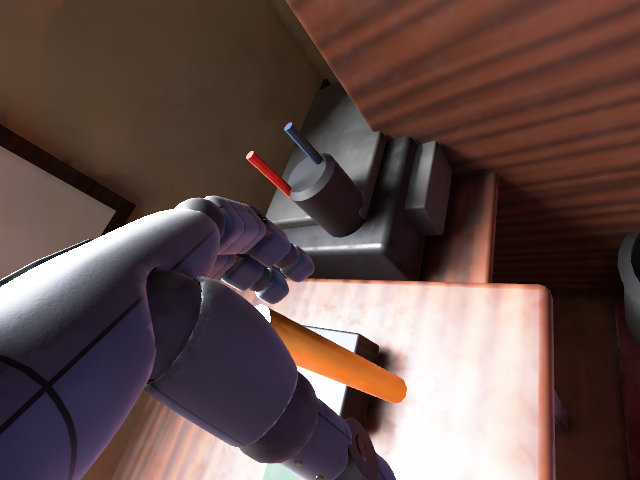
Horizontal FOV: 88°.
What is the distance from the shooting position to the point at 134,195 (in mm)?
1474

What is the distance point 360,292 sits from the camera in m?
0.539

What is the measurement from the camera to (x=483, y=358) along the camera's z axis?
38.9 centimetres

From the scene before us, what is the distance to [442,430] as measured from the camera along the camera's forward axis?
37.7 cm

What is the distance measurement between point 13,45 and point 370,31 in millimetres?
1416

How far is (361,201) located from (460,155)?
0.783 ft

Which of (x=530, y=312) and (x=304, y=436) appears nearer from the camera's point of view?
(x=304, y=436)

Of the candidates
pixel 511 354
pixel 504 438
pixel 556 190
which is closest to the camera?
pixel 504 438

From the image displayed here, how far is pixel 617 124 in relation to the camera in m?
0.512

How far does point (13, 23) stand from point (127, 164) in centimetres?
57.8

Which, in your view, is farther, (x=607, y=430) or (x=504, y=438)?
(x=607, y=430)

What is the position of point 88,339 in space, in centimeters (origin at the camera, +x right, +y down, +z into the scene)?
(-3.4, 1.5, 4.9)

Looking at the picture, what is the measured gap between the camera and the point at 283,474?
1.485ft

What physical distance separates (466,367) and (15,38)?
1.736 metres

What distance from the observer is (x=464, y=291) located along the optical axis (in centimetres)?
44.2

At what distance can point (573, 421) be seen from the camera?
0.876m

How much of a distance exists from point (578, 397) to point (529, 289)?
0.760 metres

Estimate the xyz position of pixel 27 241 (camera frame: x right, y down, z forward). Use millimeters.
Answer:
(-975, 5, 1104)

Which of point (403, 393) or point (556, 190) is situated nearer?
point (403, 393)

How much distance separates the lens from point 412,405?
0.409 metres

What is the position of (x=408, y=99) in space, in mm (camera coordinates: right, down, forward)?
(154, -245, 577)

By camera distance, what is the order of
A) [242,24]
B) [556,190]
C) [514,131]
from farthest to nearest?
[242,24]
[556,190]
[514,131]

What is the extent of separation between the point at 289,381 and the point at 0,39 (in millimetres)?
1715
